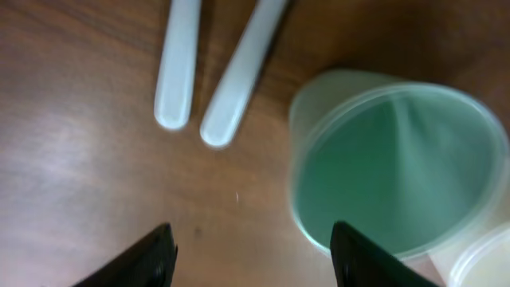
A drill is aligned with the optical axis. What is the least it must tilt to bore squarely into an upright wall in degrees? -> 64
